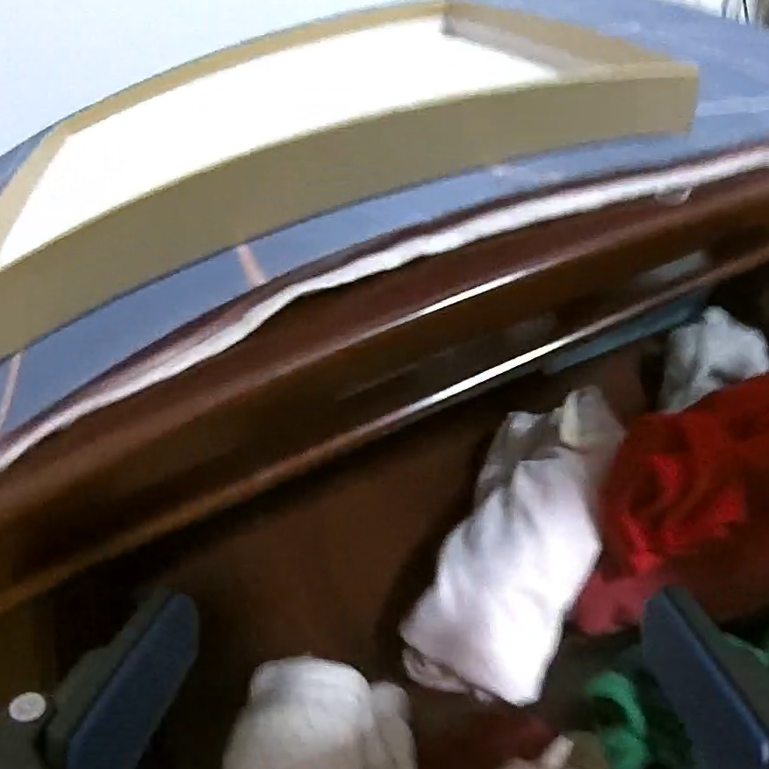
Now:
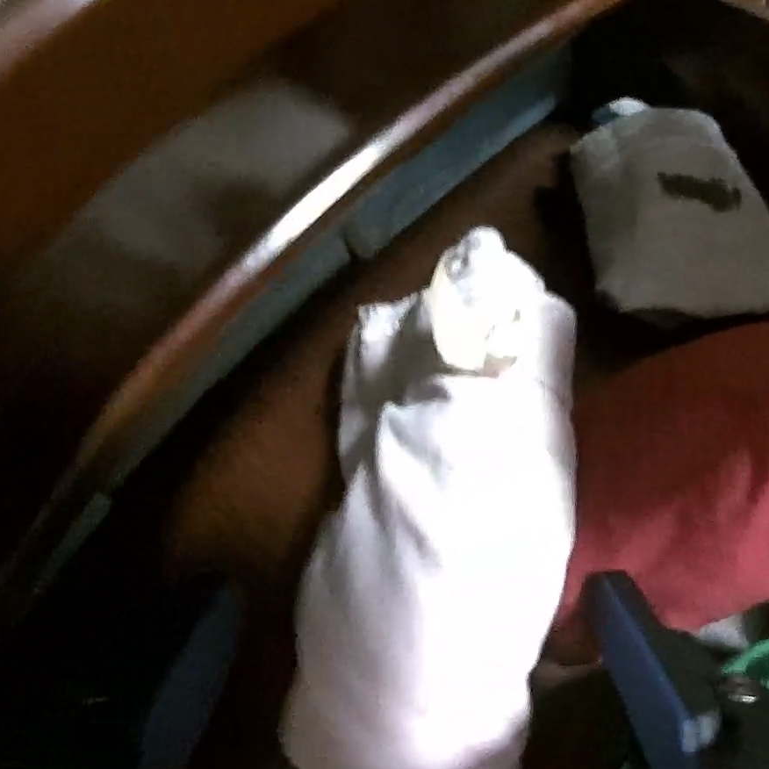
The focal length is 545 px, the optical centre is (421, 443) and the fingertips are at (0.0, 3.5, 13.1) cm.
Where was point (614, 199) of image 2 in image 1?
[682, 372]
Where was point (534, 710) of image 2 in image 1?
[564, 645]
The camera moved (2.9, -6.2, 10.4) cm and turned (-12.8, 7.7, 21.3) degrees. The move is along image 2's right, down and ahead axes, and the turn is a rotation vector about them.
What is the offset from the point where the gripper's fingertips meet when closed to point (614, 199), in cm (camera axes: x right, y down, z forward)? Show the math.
In image 1: (682, 372)
Lens distortion: too large to triangulate
Depth ≈ 14.5 cm
Right of the camera ≈ 5.8 cm
Down from the camera ≈ -7.3 cm
Offset = (right, down, depth) - fingertips = (5.8, -7.3, 14.5) - (0.0, 3.5, 13.1) = (5.8, -10.8, 1.4) cm
Between the fingers? no
